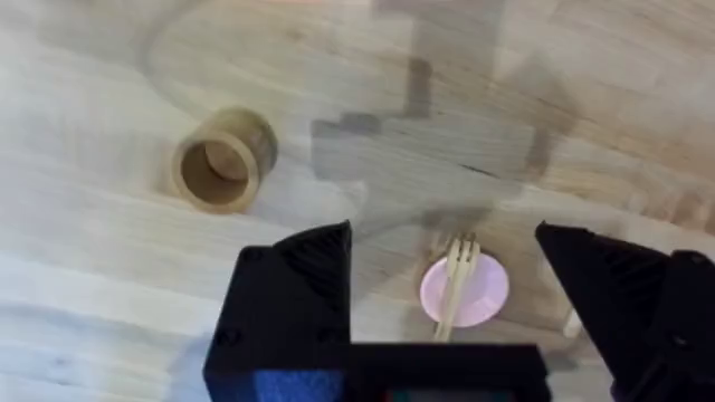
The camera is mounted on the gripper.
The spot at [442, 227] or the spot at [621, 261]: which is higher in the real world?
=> spot at [621, 261]
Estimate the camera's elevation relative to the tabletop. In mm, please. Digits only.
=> 315
